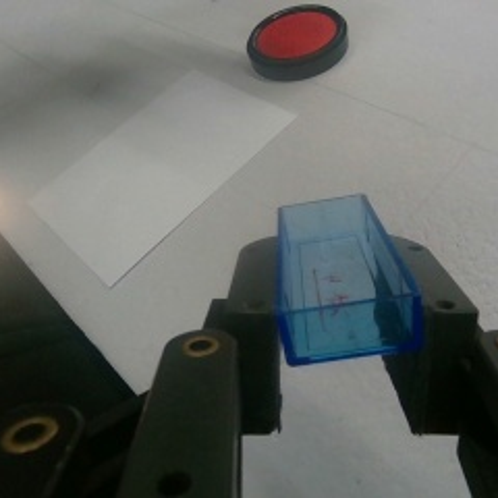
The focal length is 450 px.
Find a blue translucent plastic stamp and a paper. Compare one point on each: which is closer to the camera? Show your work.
Blue translucent plastic stamp: pixel (347, 295), depth: about 8.0 cm
Paper: pixel (117, 202), depth: about 26.6 cm
Comparison: 8.0 < 26.6
Closer: blue translucent plastic stamp
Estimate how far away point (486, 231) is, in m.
0.204
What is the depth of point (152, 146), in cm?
28.7
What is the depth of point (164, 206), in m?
0.255
